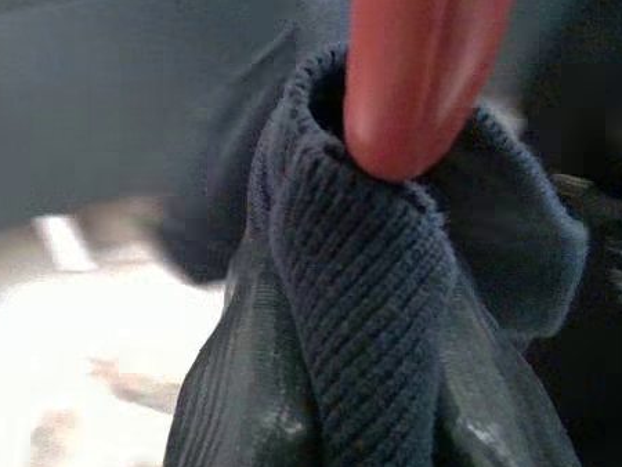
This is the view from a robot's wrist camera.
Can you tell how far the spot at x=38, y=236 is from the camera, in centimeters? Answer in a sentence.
From the lens, the spot at x=38, y=236 is about 92.5 centimeters away.
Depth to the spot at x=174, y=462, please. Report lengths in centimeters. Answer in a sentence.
Measured from the camera, the spot at x=174, y=462 is 6.2 centimeters away.
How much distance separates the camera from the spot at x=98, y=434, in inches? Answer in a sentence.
From where the picture was taken, the spot at x=98, y=434 is about 28.4 inches away.
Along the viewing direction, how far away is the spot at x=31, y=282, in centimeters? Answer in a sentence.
The z-distance from the camera to the spot at x=31, y=282 is 87.0 centimeters.
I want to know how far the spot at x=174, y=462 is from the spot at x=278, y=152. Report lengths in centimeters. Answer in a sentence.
The Euclidean distance from the spot at x=174, y=462 to the spot at x=278, y=152 measures 3.7 centimeters.
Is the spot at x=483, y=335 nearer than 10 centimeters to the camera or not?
Yes
